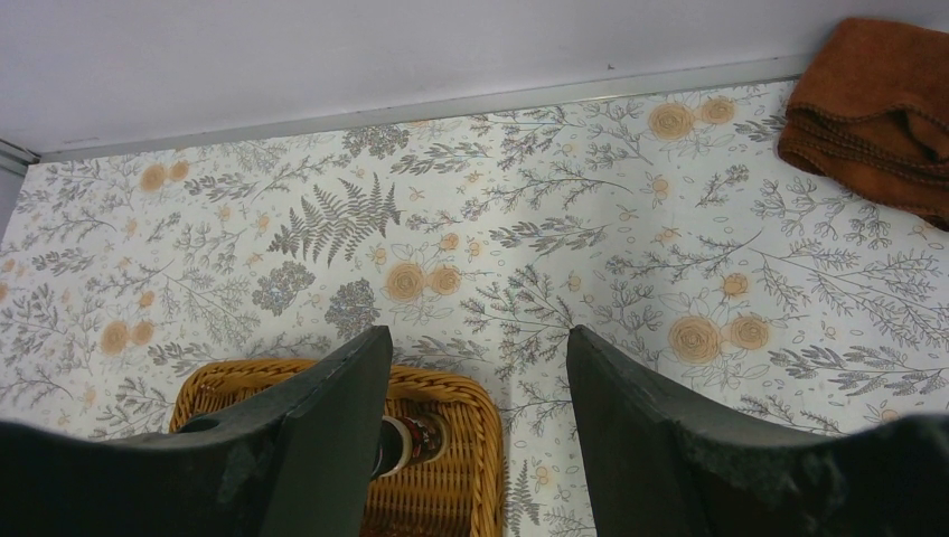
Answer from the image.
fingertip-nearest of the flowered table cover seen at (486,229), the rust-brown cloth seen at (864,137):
The flowered table cover.
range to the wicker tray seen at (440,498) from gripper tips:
12 in.
